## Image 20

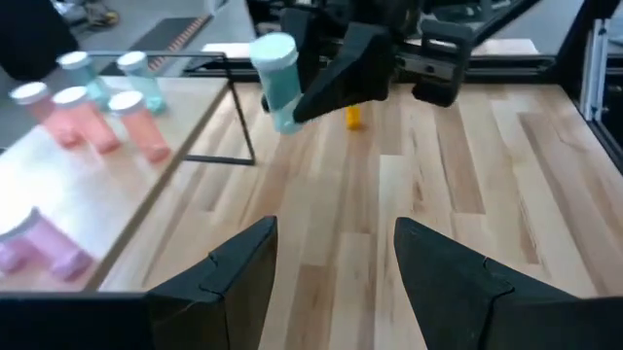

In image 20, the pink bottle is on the left.
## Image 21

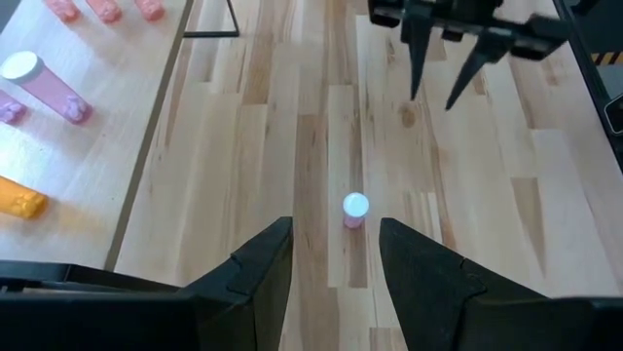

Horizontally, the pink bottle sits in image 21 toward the left.
